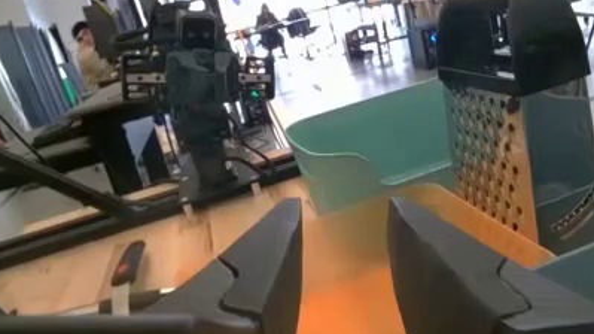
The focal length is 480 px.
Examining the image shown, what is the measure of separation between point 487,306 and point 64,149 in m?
1.258

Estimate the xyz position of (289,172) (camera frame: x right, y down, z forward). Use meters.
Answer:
(-0.011, 0.007, 0.768)

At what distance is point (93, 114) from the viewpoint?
3.785 feet

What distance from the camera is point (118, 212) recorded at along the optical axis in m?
0.742

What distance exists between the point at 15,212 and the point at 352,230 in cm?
73.2

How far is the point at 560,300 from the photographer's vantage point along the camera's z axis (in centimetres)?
6.2

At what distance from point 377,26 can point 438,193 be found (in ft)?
15.782

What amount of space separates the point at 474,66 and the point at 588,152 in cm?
9.9

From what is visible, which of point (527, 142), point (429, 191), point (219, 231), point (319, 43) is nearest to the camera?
point (527, 142)

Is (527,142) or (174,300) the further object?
(527,142)

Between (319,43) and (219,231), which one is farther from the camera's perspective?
(319,43)

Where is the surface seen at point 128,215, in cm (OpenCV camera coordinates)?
(-25.6, 7.2, 74.4)

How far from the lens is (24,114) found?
4.933m

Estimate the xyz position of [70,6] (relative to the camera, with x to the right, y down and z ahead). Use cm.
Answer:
(-239.2, -169.5, 501.6)

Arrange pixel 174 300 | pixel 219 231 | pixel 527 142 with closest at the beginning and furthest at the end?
pixel 174 300
pixel 527 142
pixel 219 231

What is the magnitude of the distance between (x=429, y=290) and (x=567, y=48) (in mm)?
283

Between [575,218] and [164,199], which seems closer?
[575,218]

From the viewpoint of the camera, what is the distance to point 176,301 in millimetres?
62

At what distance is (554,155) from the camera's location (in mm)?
316

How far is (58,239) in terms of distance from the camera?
730mm

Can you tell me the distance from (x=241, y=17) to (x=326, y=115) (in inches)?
183.59

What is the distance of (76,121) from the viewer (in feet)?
3.944

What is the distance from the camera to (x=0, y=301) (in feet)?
2.025
